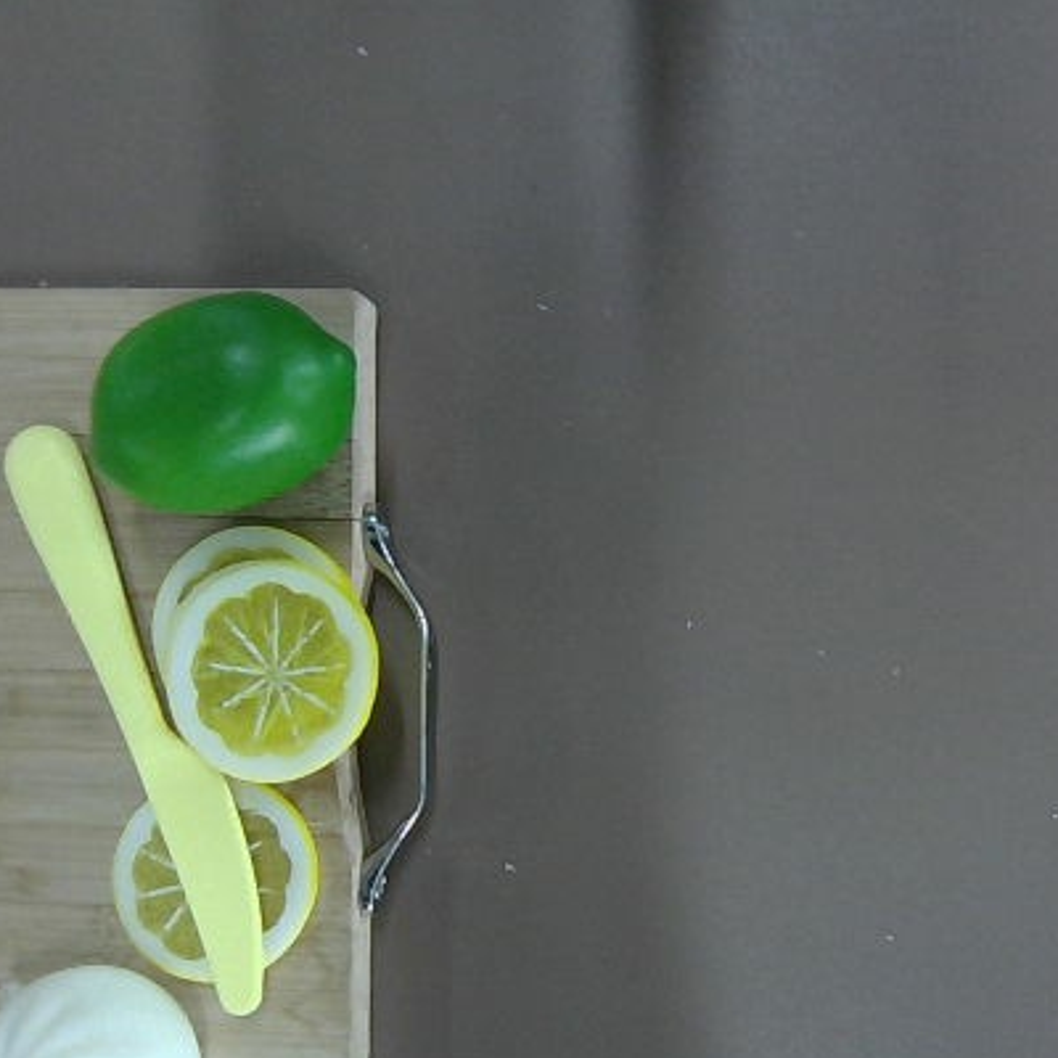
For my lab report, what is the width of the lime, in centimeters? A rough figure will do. ~6 centimetres
